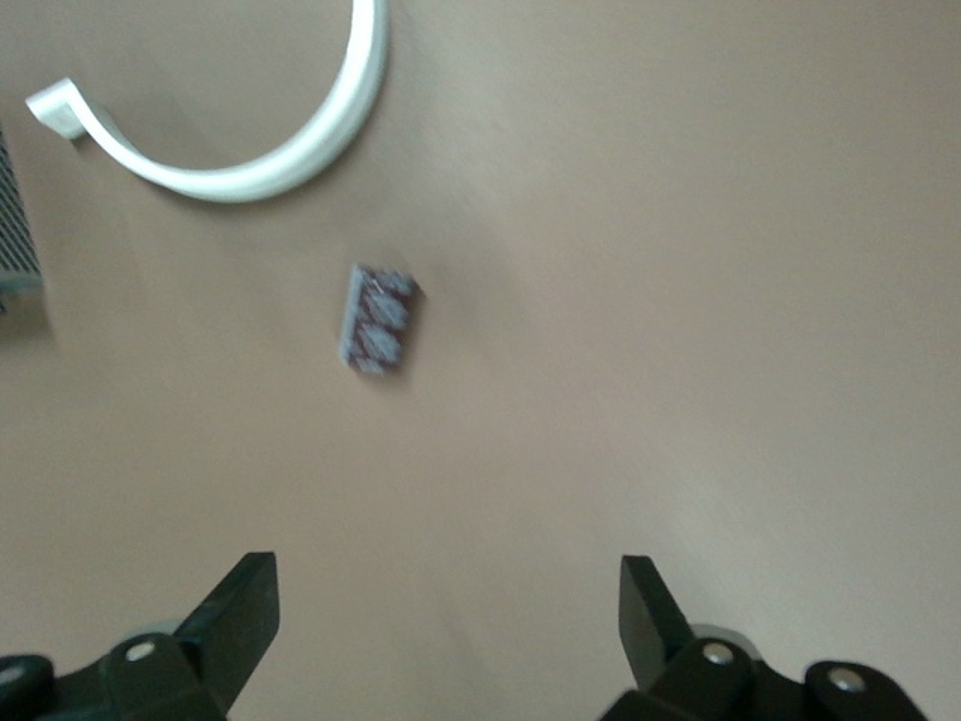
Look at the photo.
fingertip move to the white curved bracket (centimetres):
left by 19.6; up by 17.7; forward by 13.0
